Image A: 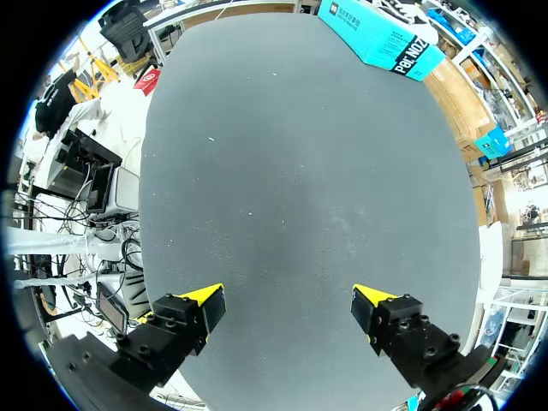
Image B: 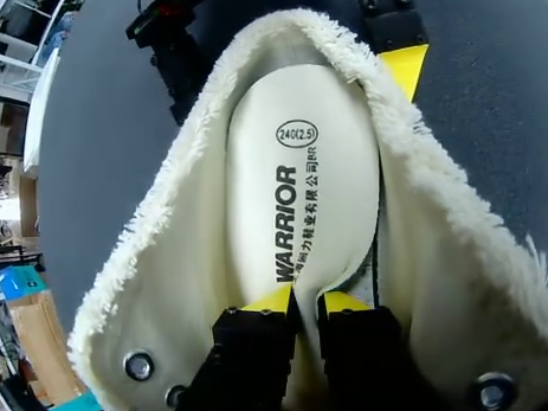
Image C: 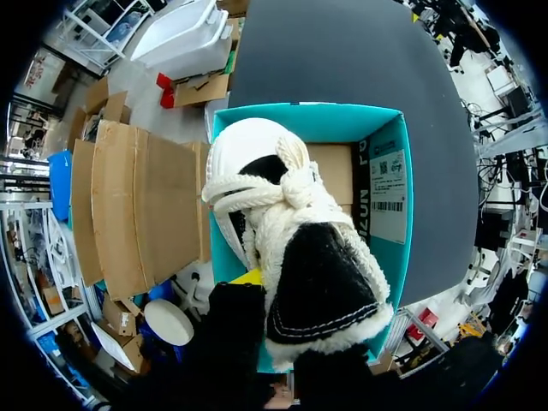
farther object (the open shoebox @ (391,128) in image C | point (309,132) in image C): point (309,132) in image C
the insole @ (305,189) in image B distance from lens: 92 mm
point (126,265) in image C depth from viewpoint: 332 mm
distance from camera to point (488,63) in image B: 81 mm
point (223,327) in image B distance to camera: 70 mm
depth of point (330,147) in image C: 294 mm
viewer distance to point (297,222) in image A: 207 mm
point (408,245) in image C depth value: 160 mm
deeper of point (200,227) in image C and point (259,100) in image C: point (200,227) in image C
